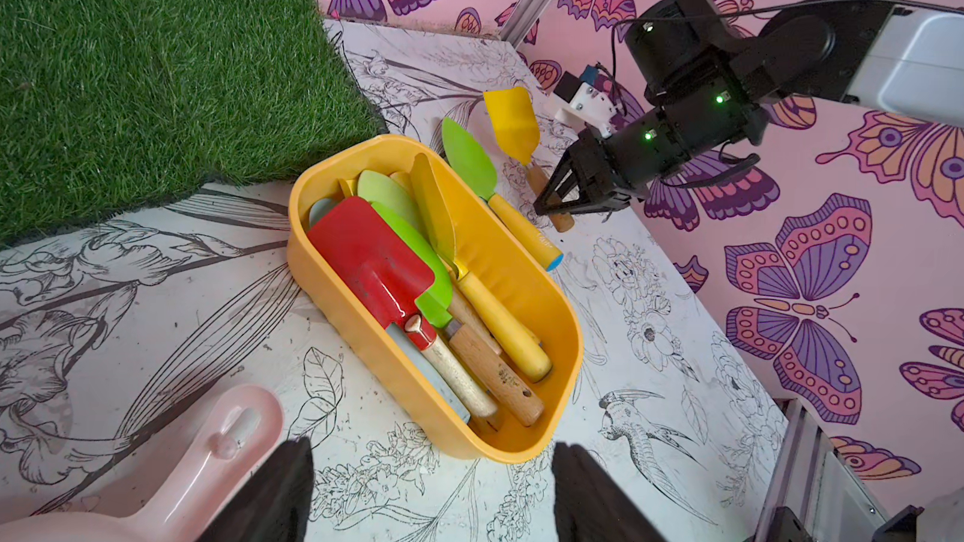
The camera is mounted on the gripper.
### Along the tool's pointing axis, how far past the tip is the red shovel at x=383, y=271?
18.6 cm

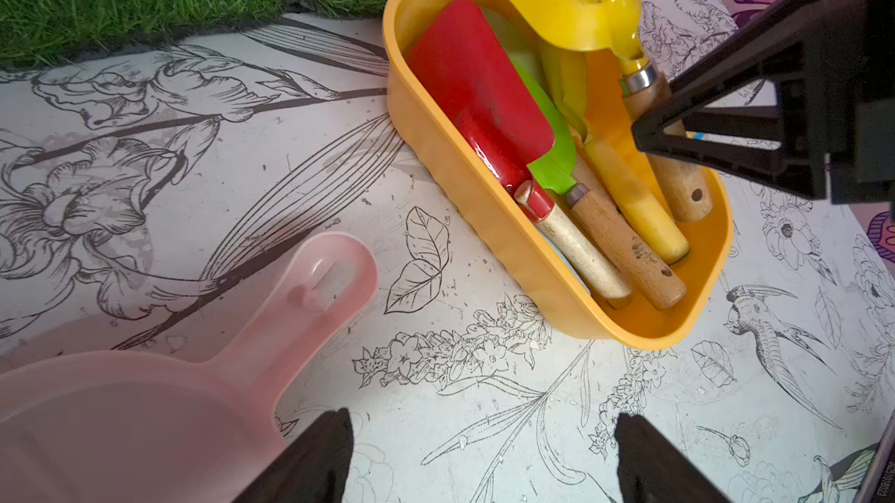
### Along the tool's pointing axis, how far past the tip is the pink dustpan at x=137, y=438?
2.5 cm

